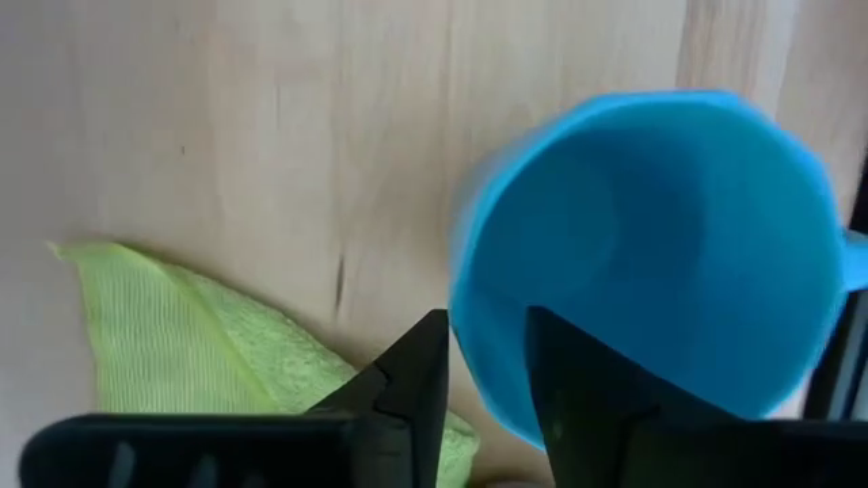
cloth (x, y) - (204, 338)
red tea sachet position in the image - not visible
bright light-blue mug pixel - (651, 258)
